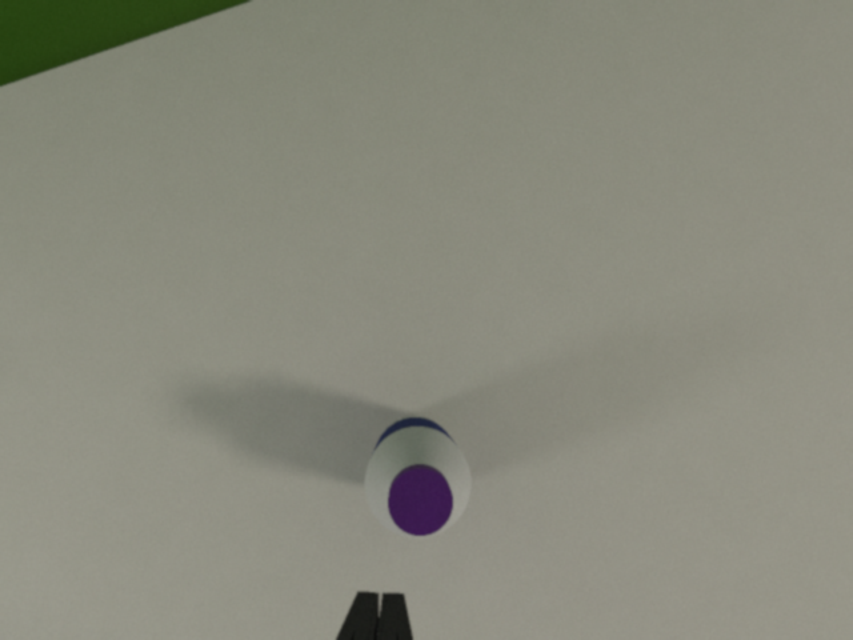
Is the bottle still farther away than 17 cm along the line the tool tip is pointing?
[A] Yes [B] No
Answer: B
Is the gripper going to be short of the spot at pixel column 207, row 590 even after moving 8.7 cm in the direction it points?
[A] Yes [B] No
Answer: A
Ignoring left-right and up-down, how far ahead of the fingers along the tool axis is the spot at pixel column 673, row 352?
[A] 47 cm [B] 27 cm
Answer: B
